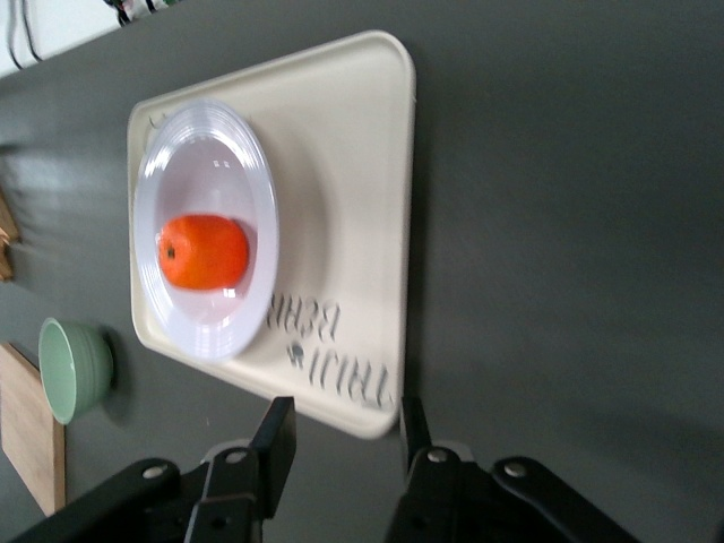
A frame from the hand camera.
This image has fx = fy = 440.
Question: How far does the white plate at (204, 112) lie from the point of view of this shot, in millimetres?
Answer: approximately 370 millimetres

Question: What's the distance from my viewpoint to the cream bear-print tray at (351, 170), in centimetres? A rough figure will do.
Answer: approximately 31 centimetres

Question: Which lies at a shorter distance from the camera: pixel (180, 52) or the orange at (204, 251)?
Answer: the orange at (204, 251)

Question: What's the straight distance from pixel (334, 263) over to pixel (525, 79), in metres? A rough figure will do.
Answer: approximately 0.17 metres

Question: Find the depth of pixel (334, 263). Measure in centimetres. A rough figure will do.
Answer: approximately 32 centimetres

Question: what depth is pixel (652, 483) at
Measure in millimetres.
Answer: approximately 208 millimetres

